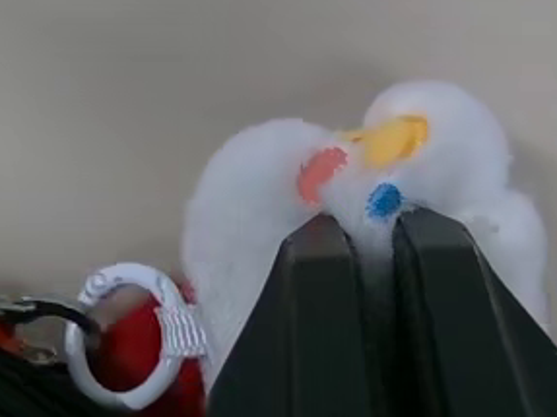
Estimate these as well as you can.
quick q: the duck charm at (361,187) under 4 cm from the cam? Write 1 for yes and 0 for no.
0
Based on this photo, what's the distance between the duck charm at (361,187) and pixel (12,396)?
5.2 cm or so.
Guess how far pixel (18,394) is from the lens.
It's 10.0 cm away.
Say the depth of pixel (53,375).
Approximately 10.5 cm.
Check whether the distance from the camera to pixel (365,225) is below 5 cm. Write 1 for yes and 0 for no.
0
